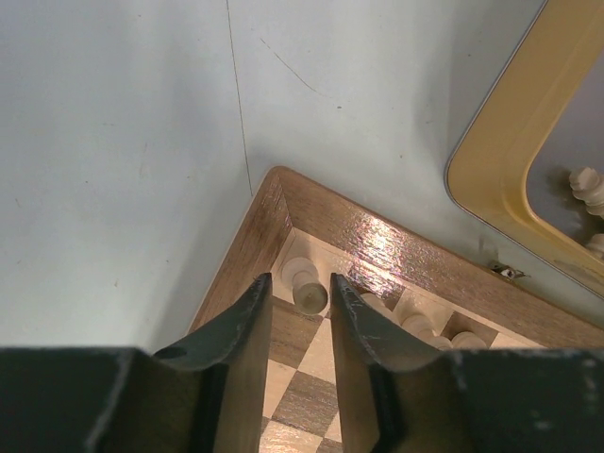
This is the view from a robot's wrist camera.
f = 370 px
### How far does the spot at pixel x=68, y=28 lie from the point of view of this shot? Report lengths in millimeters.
158 mm

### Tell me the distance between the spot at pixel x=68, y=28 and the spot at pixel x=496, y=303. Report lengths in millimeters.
239 mm

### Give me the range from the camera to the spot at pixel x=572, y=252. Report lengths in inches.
6 in

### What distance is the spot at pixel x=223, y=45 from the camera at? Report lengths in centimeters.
17 cm

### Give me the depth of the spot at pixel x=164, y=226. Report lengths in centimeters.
18 cm

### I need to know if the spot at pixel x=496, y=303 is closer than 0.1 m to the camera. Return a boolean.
false

